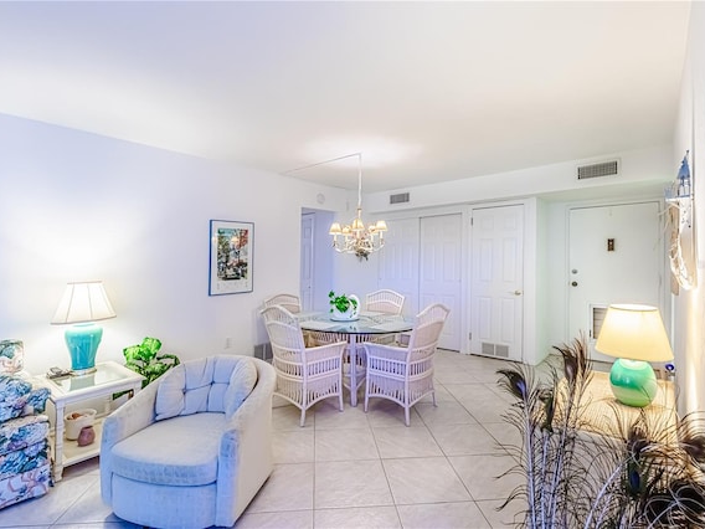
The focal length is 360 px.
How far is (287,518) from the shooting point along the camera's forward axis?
1929 mm

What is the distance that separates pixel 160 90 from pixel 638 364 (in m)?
3.26

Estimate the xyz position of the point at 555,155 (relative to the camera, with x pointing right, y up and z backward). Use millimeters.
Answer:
(2157, 1156, -3842)

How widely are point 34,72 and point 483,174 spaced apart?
4.43 metres

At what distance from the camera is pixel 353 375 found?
351 centimetres

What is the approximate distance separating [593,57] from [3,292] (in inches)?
168

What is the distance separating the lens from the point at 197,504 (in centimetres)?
176

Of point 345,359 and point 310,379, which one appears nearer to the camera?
point 310,379

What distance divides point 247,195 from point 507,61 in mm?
3233

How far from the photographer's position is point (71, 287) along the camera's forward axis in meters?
2.74

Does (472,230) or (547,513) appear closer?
(547,513)

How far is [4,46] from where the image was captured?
186cm

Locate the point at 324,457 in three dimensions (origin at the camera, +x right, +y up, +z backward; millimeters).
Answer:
(-200, -1369, -2526)

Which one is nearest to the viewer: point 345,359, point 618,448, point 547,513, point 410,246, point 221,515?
point 618,448

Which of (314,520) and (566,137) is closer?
(314,520)

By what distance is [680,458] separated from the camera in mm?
803

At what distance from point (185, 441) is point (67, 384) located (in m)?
1.23

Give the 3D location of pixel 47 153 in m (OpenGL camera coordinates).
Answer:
(-2.49, 0.91, -2.86)

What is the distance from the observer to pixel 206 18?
1656 mm

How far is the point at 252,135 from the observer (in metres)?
3.23

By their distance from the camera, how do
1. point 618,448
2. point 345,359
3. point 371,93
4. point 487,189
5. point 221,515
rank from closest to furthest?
point 618,448 → point 221,515 → point 371,93 → point 345,359 → point 487,189

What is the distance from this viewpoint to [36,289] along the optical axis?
280 centimetres

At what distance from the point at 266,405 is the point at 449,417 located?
71.3 inches
